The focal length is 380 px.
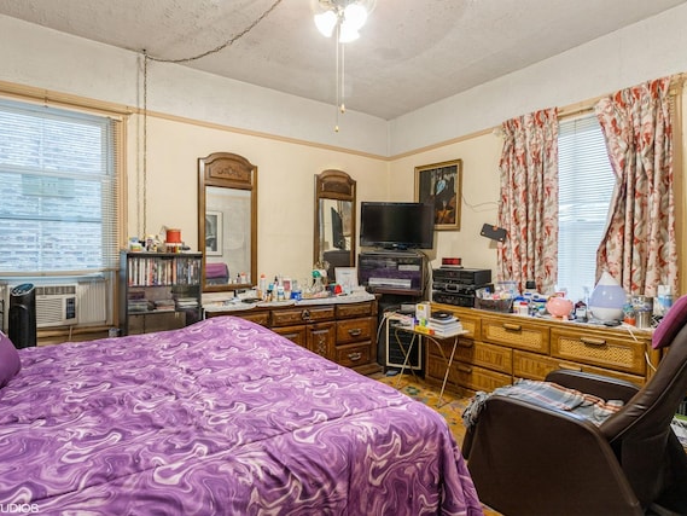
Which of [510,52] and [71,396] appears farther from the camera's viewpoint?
[510,52]

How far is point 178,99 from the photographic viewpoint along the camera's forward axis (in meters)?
3.23

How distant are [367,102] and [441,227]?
5.05 feet

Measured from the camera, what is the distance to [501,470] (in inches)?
68.8

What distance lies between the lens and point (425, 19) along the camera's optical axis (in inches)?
103

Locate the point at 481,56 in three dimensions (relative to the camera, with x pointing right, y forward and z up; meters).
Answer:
(1.10, 3.14, 1.62)

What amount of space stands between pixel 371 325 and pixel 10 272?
297cm

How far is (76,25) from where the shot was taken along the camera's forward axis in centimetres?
264

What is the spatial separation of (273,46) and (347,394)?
8.90ft

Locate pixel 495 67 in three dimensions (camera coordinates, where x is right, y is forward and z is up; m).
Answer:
(1.29, 3.33, 1.63)

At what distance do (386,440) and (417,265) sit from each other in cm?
285

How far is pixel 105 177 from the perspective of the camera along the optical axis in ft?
9.60

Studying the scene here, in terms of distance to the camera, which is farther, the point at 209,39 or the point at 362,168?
the point at 362,168

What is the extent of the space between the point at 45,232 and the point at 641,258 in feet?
13.7

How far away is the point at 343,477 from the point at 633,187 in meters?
2.80

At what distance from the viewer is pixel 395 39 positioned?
2.85 m

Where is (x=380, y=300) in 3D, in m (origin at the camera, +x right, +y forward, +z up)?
(0.40, 4.14, -0.45)

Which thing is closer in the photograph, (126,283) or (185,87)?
(126,283)

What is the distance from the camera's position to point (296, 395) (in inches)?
53.1

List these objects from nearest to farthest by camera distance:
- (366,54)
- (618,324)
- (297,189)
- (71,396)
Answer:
(71,396)
(618,324)
(366,54)
(297,189)

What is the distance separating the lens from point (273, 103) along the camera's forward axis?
12.4 ft

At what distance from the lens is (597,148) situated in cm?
297

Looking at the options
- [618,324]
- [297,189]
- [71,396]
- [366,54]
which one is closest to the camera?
[71,396]
